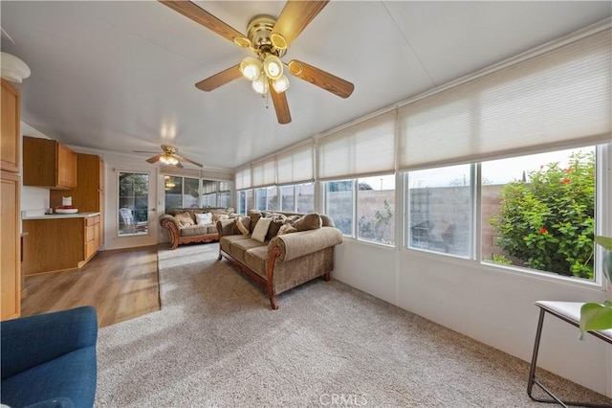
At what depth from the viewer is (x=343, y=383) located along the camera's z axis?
1280 mm

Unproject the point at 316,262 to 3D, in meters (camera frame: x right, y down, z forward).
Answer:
(0.13, 0.78, 2.65)

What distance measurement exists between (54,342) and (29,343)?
0.08 meters

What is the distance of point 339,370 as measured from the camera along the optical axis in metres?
1.38

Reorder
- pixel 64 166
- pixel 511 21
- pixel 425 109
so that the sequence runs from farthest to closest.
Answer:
pixel 64 166 → pixel 425 109 → pixel 511 21

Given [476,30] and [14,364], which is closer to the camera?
[14,364]

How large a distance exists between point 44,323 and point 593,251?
3.18 metres

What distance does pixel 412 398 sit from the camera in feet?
3.90

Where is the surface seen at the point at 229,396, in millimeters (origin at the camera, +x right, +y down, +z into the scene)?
(-458, 1142, 1190)

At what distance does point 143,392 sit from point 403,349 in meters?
1.78

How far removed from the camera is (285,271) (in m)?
2.30

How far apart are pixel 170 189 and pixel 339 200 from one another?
495 cm

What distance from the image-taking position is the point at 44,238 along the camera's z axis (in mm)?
3039

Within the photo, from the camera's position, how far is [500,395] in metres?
1.22

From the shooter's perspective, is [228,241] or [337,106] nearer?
[337,106]

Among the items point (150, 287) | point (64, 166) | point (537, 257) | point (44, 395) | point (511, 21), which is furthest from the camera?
point (64, 166)

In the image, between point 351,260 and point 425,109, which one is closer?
point 425,109

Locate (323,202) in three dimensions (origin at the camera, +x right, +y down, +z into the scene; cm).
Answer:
(29, -2, 327)

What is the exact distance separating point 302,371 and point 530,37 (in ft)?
8.93

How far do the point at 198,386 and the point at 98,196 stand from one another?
15.5 ft

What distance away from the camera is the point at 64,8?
1145mm

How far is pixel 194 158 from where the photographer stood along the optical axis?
16.5ft

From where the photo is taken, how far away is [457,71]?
1686 mm
